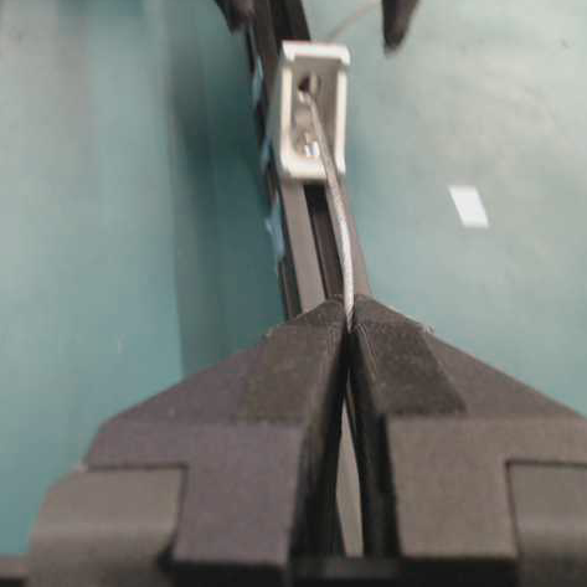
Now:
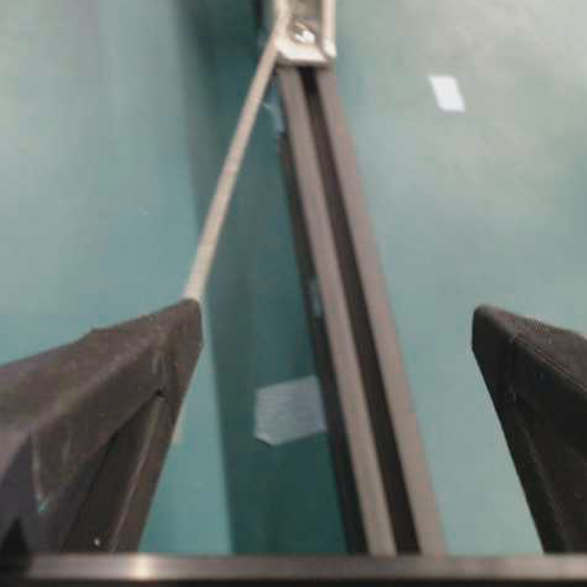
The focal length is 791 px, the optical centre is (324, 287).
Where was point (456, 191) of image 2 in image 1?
[480, 316]
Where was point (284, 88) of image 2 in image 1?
[287, 206]
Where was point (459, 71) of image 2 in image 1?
[482, 182]
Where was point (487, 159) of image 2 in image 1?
[514, 279]
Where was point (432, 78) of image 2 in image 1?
[452, 191]
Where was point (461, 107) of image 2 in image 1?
[484, 222]
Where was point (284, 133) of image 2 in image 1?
[286, 254]
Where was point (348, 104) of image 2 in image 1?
[360, 220]
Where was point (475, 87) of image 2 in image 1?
[500, 200]
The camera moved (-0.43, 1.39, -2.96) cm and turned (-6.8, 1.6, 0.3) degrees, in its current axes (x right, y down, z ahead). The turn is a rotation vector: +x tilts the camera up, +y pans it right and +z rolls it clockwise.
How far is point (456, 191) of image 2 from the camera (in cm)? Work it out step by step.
Same point in image 1: (480, 316)
Lens distortion: small
With the camera's turn undone = (480, 316) rotated by (6.8, -1.6, -0.3) degrees = (457, 221)
Disparity in y = 221 - 191 = 30 px
Pixels from centre = 221 - 287 = -66 px
Depth = (focal length · move down - pixels from centre · move ahead) / disparity = (791 · 1.39 - (-66) · (-2.96)) / 30 = (1099.49 - 195.36) / 30 = 904.13 / 30 = 30.1 cm
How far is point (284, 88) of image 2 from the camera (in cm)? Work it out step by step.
Same point in image 1: (287, 206)
Lens distortion: small
With the camera's turn undone = (287, 206) rotated by (6.8, -1.6, -0.3) degrees = (263, 110)
Disparity in y = 110 - 88 = 22 px
Pixels from centre = 110 - 287 = -177 px
Depth = (focal length · move down - pixels from centre · move ahead) / disparity = (791 · 1.39 - (-177) · (-2.96)) / 22 = (1099.49 - 523.92) / 22 = 575.57 / 22 = 26.2 cm
